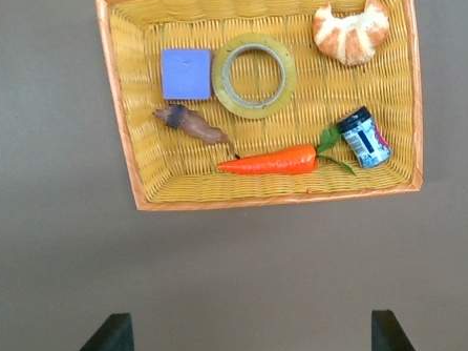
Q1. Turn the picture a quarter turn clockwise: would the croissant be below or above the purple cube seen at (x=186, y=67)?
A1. below

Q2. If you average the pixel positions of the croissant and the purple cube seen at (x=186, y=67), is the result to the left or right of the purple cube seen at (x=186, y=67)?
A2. right

